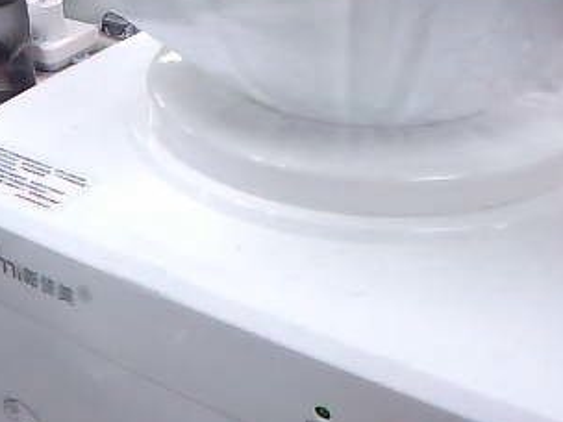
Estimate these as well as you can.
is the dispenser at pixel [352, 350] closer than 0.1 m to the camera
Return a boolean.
false
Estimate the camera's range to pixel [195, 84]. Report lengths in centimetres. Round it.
about 36 cm
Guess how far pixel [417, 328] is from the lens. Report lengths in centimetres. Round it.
about 27 cm
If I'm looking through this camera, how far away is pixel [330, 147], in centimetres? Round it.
about 32 cm
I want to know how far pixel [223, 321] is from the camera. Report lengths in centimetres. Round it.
about 27 cm
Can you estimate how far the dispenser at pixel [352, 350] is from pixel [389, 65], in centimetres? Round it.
about 9 cm
